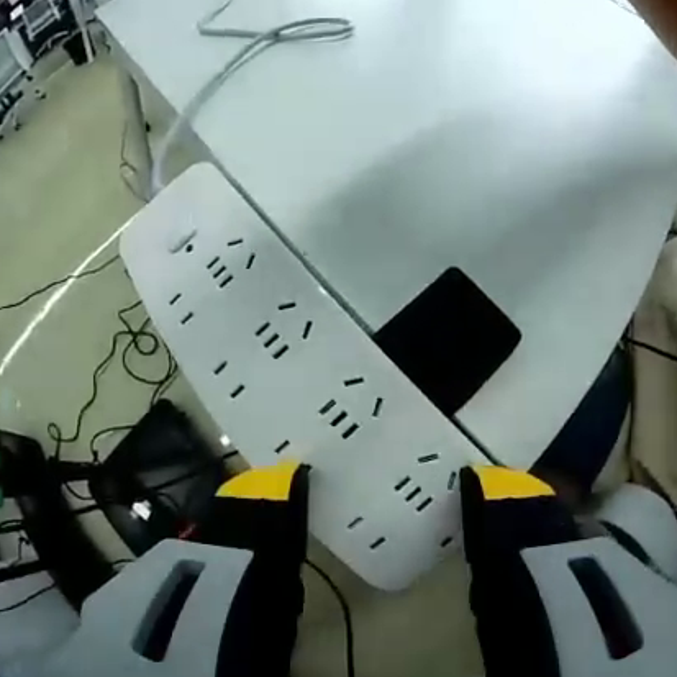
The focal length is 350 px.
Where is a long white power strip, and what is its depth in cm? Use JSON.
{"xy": [274, 358], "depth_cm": 13.4}
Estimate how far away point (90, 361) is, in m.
0.808
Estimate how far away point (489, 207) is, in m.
0.182
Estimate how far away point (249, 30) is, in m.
0.247
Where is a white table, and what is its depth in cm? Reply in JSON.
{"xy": [487, 128], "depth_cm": 20.7}
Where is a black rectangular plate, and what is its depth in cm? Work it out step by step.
Pixel: (446, 338)
Opposite edges: (412, 300), (489, 378)
Apparent size = √((489 - 412)² + (378 - 300)²) = 110 px
Actual size ≈ 5.0 cm
Depth = focal length · actual size / apparent size = 350 · 5.0 / 110 = 15.9 cm
